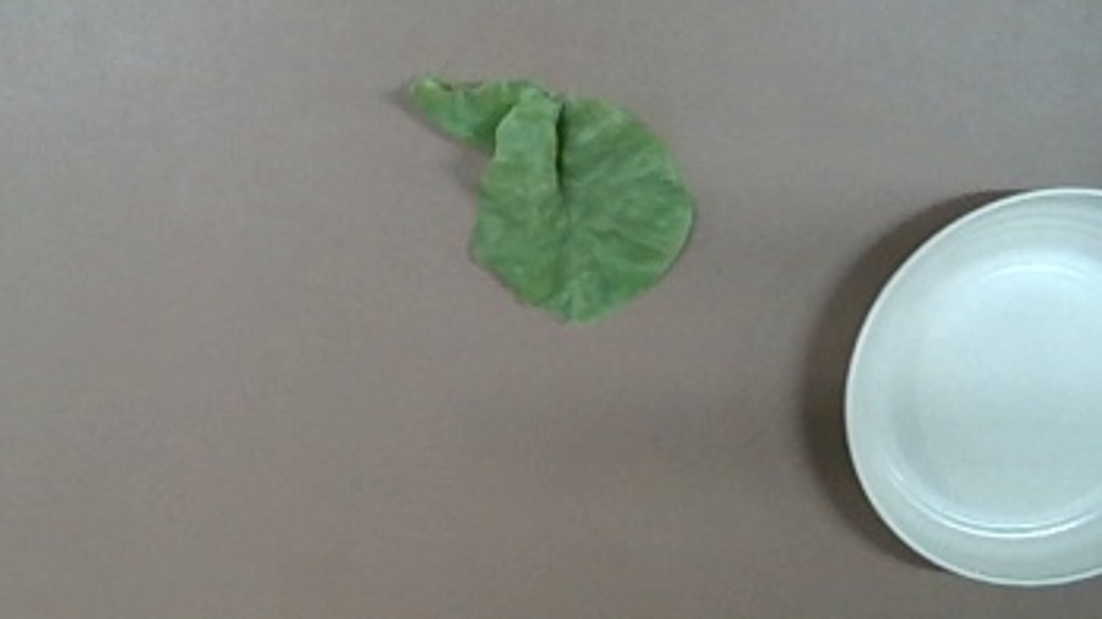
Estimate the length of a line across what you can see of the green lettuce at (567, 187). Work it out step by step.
Actual span ≈ 11.7 cm
Opposite edges: (526, 83), (614, 307)
Span in the image = √((614 - 526)² + (307 - 83)²) = 241 px
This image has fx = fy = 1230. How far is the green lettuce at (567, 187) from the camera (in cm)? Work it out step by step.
Distance from the camera = focal length · actual span / span in the image = 1230 · 11.7 / 241 = 59.7 cm
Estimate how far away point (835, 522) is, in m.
0.628
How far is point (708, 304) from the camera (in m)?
0.607
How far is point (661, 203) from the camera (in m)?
0.589
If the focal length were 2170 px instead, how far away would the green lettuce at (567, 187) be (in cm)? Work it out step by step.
Distance from the camera = focal length · actual span / span in the image = 2170 · 11.7 / 241 = 105.3 cm
